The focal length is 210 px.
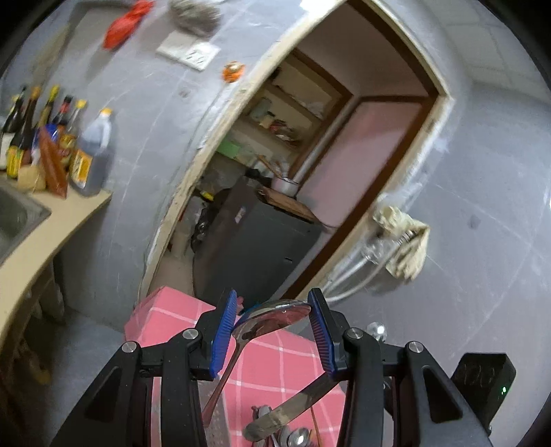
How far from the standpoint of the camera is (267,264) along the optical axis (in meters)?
1.308

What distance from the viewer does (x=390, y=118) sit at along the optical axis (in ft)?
3.798

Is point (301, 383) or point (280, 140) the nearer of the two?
point (301, 383)

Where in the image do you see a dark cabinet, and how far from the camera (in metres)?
(269,241), 1.220 metres

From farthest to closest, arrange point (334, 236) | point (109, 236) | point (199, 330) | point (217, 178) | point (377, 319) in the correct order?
point (217, 178), point (334, 236), point (377, 319), point (109, 236), point (199, 330)

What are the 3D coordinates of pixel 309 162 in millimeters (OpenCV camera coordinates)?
(340, -711, 1851)

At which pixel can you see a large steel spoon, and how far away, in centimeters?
(276, 315), 10.5 centimeters

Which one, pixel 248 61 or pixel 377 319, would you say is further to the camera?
pixel 377 319

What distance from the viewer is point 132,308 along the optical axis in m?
0.788

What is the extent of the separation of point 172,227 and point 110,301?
1.663ft

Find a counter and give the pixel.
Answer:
[41,237]

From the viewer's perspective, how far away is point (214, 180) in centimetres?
182.1

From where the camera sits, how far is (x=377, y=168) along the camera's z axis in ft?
3.732

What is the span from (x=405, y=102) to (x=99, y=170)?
175.9 cm

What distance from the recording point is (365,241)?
2.664 feet

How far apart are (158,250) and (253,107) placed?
1.533 meters

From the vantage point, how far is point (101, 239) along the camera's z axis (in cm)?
59.6

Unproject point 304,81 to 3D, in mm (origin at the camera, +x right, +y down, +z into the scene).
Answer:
(308, -1510, 1589)

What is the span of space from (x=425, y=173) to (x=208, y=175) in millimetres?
1672

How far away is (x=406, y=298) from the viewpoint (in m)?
0.698
